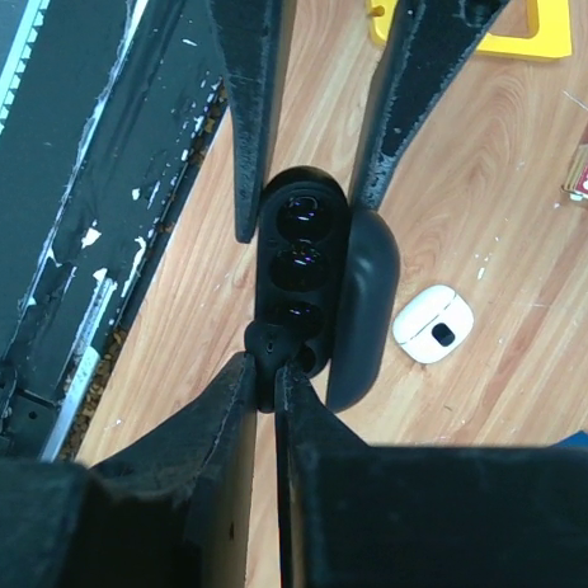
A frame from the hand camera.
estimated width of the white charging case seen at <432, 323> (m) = 0.05
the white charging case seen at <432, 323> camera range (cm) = 38
